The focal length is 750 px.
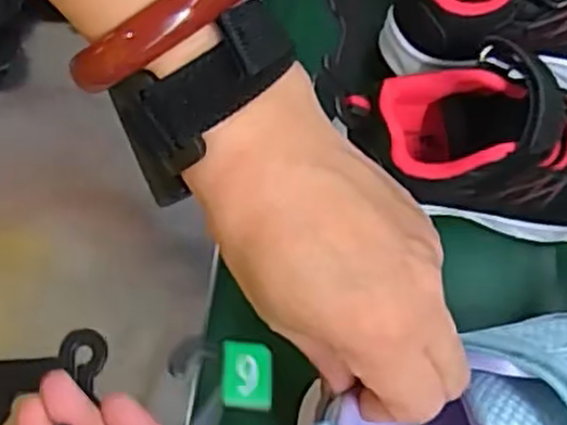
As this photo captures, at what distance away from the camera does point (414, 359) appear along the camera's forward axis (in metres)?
0.255

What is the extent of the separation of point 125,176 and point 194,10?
25.9cm

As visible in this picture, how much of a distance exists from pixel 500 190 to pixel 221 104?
16.6cm

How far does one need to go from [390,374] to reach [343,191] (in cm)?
6.1

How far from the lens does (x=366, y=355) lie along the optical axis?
0.820 feet

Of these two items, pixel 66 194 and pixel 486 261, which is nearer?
pixel 486 261

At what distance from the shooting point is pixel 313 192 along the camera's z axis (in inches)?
9.79

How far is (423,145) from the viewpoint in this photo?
1.253 ft

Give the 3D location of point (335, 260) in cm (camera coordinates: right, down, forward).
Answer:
(1.5, 1.5, 24.4)

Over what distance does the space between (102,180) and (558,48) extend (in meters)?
0.271

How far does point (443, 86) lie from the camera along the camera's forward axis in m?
0.359

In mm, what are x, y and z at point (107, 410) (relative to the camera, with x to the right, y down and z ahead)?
(-64, 71, 270)

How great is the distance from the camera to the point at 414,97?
14.51 inches

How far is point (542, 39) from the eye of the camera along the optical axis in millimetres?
369

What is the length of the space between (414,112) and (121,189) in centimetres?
19.5

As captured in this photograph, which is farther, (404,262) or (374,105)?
(374,105)

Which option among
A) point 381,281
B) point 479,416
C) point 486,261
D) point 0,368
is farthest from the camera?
point 486,261

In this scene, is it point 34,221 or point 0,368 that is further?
point 34,221

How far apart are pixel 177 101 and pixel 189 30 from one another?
0.023 metres

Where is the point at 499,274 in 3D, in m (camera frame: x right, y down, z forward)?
(0.105, 0.030, 0.399)

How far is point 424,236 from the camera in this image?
0.258 meters

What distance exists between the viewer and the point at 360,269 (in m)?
0.245

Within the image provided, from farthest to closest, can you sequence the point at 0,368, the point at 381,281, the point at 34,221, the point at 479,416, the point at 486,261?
1. the point at 34,221
2. the point at 486,261
3. the point at 0,368
4. the point at 479,416
5. the point at 381,281
